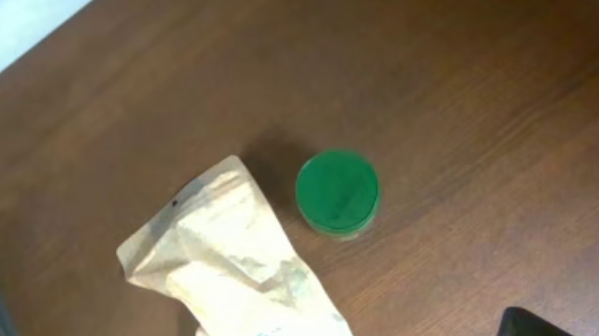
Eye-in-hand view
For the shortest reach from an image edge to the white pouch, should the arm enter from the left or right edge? left
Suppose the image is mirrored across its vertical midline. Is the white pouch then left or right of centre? right
